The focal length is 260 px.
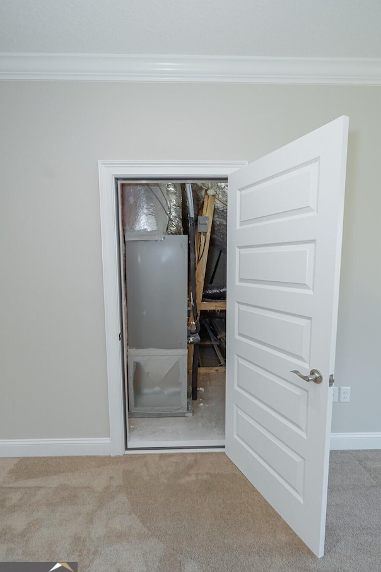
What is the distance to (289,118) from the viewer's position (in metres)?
1.68

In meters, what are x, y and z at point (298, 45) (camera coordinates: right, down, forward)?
(0.61, -1.36, 1.50)

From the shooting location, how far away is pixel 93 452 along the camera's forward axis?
184cm

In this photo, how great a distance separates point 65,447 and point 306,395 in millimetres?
1680

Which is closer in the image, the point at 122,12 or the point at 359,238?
the point at 122,12

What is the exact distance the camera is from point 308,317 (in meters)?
1.18

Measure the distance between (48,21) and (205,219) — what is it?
5.91 feet

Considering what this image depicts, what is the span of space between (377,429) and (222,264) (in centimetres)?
253

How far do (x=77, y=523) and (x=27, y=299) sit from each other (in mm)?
1313

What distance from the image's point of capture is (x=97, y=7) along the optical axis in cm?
126

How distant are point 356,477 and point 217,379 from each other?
1770 millimetres

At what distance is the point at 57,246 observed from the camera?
5.63 ft

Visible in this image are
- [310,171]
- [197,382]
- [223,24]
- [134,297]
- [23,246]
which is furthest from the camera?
[197,382]

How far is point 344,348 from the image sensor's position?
1.82 meters

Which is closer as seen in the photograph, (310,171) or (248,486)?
(310,171)

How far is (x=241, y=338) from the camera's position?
1631 mm

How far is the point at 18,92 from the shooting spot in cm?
161

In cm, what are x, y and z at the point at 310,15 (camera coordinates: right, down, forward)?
(59, -133, 131)

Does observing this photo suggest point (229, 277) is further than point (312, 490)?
Yes

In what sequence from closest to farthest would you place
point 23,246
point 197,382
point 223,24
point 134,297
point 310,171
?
point 310,171
point 223,24
point 23,246
point 134,297
point 197,382

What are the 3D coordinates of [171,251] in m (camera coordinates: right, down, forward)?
(-0.17, -0.32, 2.44)

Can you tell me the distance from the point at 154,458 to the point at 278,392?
3.54 ft

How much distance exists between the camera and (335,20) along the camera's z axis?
134cm
